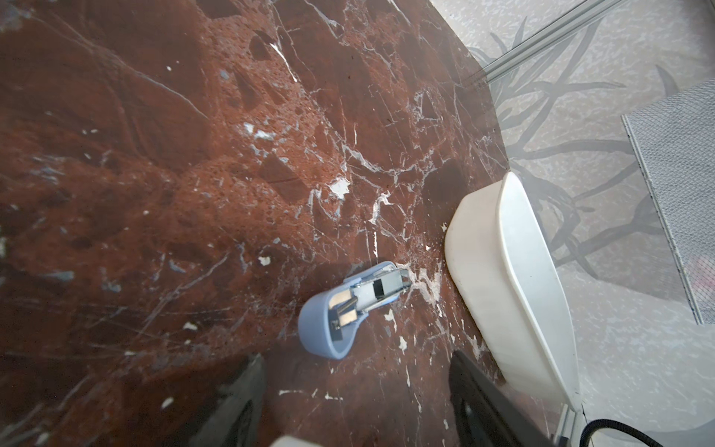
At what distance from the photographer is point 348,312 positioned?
0.140m

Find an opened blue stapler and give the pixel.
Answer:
[336,309]

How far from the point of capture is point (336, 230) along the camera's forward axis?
0.581ft

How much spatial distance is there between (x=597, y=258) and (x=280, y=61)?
2.338 ft

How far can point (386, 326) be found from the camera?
0.624ft

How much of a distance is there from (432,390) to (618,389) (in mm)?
605

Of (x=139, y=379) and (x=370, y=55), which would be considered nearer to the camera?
(x=139, y=379)

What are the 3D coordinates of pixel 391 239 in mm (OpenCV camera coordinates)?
(30, 14, 218)

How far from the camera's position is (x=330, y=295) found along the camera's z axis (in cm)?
11.2

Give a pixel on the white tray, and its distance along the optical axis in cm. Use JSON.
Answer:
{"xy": [514, 278], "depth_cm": 21.7}

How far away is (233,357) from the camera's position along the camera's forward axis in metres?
0.116

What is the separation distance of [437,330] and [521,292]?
3.15 inches

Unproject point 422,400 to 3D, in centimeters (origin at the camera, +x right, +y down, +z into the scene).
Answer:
(5.2, 13.2, 19.9)

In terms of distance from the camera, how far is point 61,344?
0.083 metres

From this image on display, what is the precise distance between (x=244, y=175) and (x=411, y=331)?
16.9cm

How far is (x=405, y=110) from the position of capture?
0.290 m

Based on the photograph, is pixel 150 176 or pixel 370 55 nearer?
pixel 150 176

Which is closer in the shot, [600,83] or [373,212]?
[373,212]

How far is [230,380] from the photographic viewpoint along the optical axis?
0.256 feet
